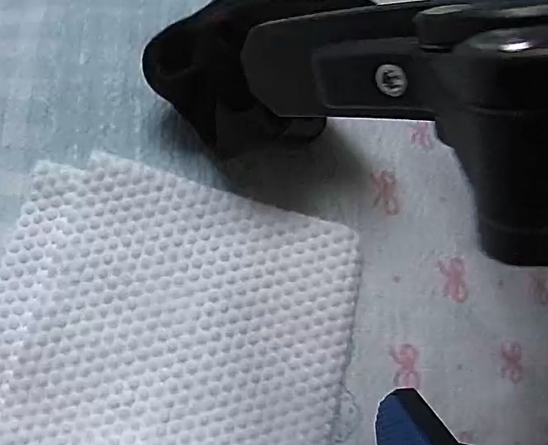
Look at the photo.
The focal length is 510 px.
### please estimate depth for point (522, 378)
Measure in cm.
Somewhere near 17.4 centimetres.

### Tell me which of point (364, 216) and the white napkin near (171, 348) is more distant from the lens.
Probably point (364, 216).

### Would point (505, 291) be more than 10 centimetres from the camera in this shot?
yes

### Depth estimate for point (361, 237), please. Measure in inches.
Roughly 6.8 inches from the viewpoint.

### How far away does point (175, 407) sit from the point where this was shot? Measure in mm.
I'd estimate 133 millimetres.

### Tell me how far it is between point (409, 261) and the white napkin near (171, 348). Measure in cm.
8.8 centimetres or so.

